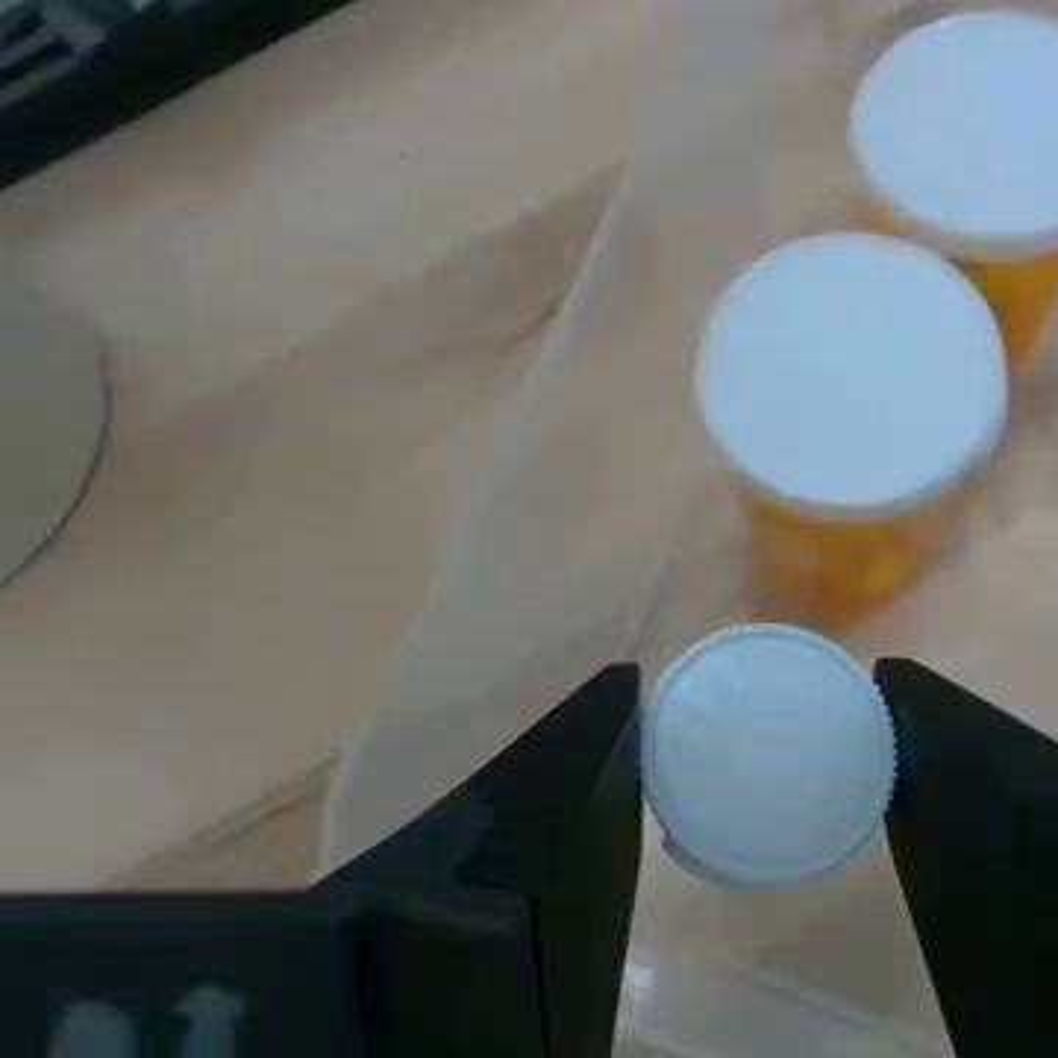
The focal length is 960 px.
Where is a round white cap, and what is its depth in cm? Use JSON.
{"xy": [765, 750], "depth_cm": 9.6}
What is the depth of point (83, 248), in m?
0.25
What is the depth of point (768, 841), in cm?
9.4
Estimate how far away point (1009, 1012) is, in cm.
7.2
